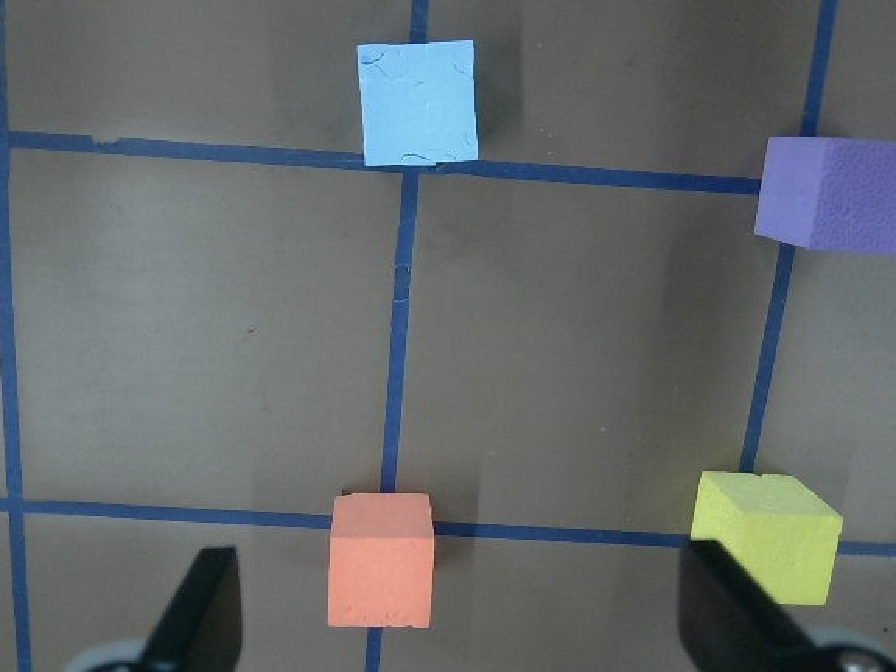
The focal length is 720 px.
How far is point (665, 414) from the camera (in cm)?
47.2
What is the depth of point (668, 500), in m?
0.485
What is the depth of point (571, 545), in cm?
49.1
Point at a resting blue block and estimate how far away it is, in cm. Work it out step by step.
Pixel: (417, 87)
Opposite edges: (415, 44), (419, 165)
Apparent size = sqrt((419 - 415)^2 + (165 - 44)^2) = 121 px
Actual size: about 6.1 cm
Depth = focal length * actual size / apparent size = 720 * 6.1 / 121 = 36.3 cm
